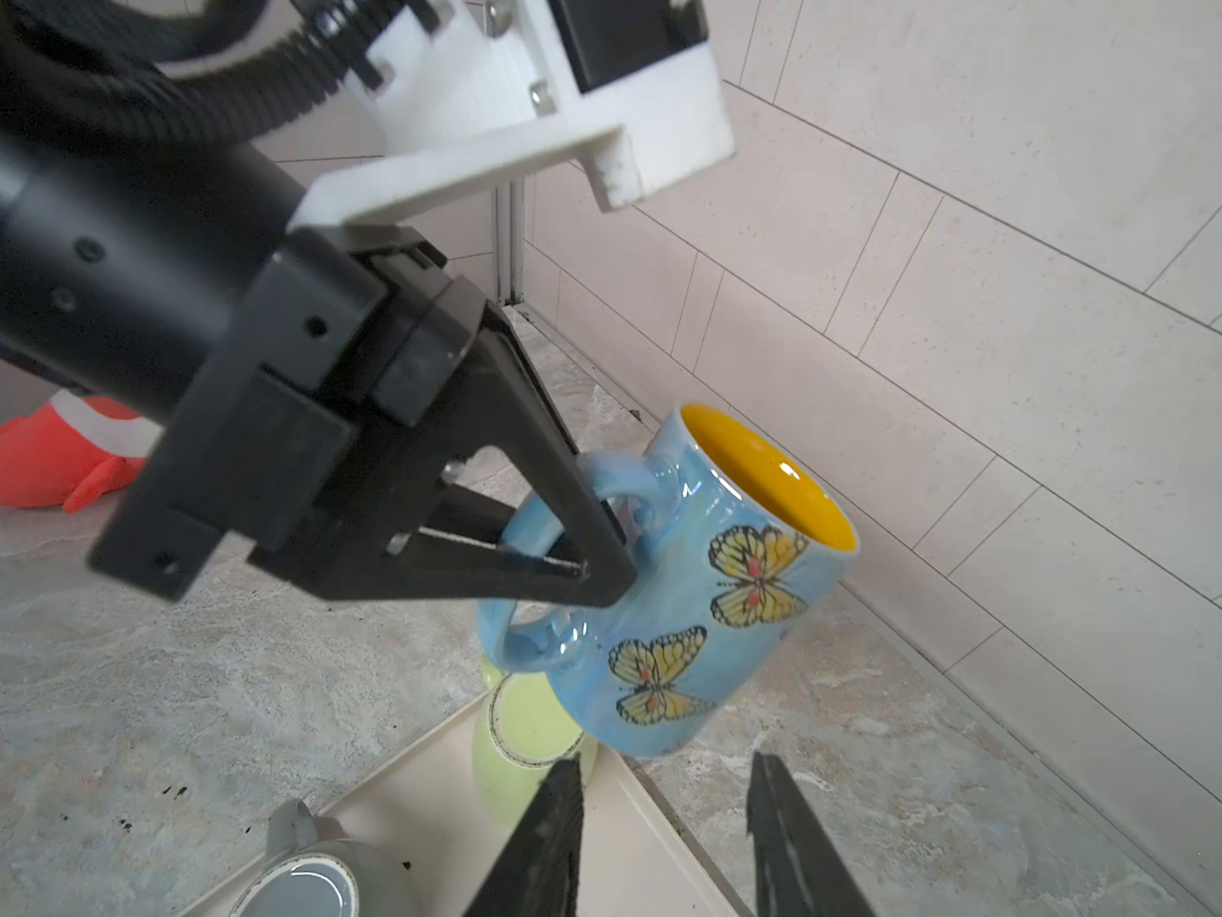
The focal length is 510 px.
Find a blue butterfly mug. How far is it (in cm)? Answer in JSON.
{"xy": [744, 542], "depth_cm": 16.0}
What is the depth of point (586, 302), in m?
0.69
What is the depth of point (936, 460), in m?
0.45
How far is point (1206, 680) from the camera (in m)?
0.38
